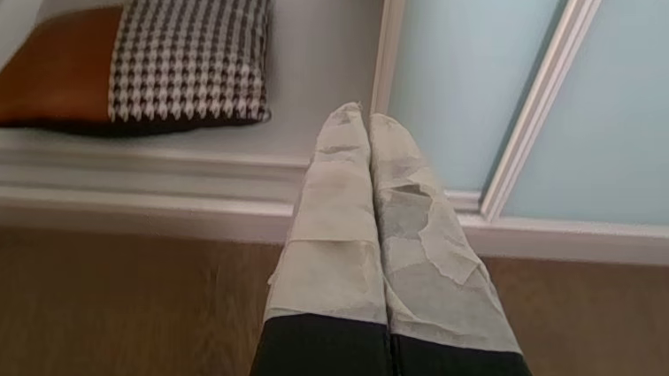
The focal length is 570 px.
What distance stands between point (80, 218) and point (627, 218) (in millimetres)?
831

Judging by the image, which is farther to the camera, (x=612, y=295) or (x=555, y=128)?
(x=612, y=295)

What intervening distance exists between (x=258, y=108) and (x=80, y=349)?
423 millimetres

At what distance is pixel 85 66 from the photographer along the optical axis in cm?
83.8

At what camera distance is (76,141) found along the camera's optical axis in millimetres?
908

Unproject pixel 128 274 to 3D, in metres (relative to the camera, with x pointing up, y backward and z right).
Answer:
(-0.132, -0.866, -0.316)

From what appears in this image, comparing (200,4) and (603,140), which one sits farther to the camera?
(200,4)

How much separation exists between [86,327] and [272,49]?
566 millimetres

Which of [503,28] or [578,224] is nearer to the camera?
[503,28]

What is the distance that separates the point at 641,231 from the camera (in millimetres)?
870

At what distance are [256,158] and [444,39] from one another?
1.261ft

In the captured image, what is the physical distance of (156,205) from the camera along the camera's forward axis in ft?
2.821

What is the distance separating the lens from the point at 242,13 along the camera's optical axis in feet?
3.159

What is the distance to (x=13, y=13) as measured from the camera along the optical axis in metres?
1.062

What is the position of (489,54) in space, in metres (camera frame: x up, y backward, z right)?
(0.155, -0.661, 0.179)

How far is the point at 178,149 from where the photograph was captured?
91.1cm

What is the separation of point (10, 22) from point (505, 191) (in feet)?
3.119

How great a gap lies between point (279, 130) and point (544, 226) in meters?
0.440

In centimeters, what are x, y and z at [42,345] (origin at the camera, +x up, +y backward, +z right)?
(-22.2, -79.5, -41.3)

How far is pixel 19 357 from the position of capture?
2.569 ft

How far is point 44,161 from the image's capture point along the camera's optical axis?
34.89 inches
